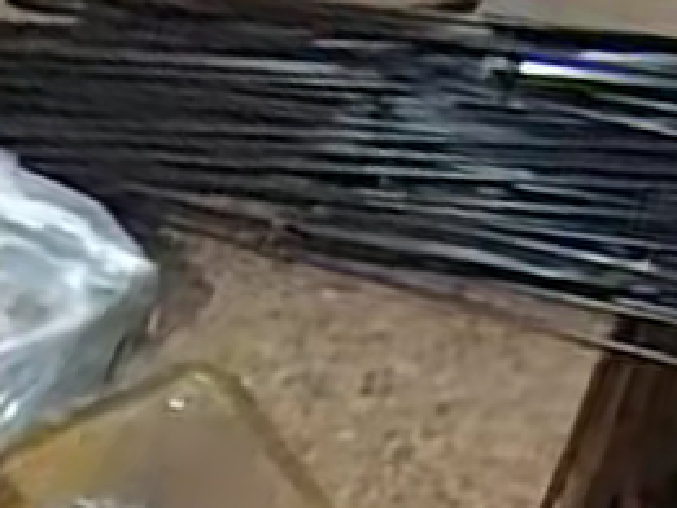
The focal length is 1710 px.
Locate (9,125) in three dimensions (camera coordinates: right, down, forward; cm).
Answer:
(-13.8, -5.4, 73.9)

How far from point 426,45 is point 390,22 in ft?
0.12

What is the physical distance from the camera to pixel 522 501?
1.869 feet

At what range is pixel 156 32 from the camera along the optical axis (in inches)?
29.99

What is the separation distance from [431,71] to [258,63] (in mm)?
78

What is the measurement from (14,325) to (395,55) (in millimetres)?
206

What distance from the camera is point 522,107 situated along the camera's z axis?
0.67 meters

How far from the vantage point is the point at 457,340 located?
0.64 metres

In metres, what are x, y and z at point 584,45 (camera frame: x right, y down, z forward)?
(0.098, -0.083, 0.682)

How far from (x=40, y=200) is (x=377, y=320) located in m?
0.13

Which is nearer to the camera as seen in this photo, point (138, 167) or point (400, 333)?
point (400, 333)

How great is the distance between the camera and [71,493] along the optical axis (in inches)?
23.57

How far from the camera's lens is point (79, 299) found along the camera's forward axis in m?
0.62

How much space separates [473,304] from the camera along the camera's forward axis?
644 mm

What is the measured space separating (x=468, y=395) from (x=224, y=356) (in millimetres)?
98

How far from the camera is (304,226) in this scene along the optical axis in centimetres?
67.7

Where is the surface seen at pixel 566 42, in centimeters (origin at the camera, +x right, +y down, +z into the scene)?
(9.1, -8.5, 68.6)

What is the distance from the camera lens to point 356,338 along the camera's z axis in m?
0.64

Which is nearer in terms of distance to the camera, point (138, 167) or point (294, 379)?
point (294, 379)

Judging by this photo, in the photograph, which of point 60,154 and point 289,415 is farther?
point 60,154

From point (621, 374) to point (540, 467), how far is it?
0.05m
